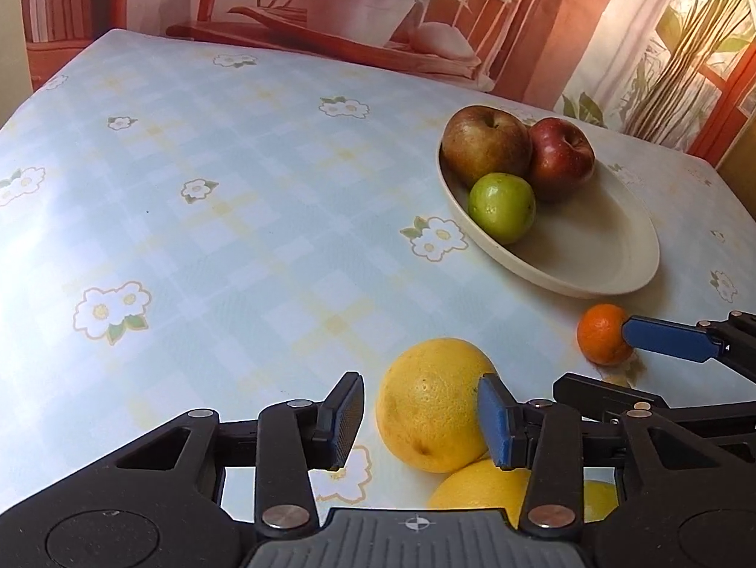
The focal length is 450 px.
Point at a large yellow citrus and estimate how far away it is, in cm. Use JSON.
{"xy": [428, 406], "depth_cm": 16.1}
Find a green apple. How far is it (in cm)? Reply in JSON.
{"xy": [500, 206], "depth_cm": 28.0}
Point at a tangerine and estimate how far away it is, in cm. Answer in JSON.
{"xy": [600, 333], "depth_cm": 25.4}
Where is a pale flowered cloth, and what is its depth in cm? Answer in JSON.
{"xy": [186, 182], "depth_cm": 26.9}
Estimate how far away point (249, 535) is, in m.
0.055
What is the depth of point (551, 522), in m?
0.058
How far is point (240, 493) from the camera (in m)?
0.166
